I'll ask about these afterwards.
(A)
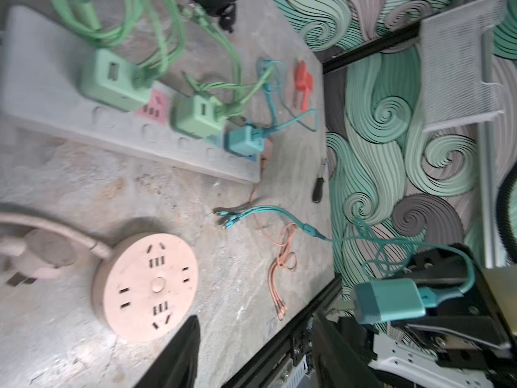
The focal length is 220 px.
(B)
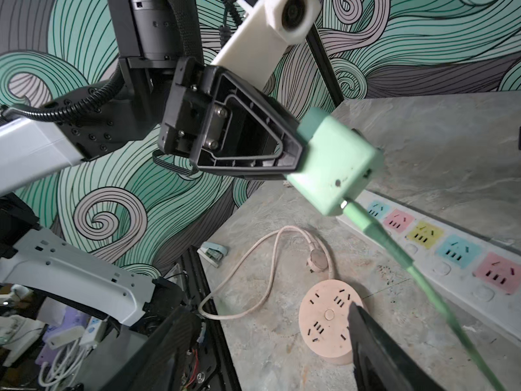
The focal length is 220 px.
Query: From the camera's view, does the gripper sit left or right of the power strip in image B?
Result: left
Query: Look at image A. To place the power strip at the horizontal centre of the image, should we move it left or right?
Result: right
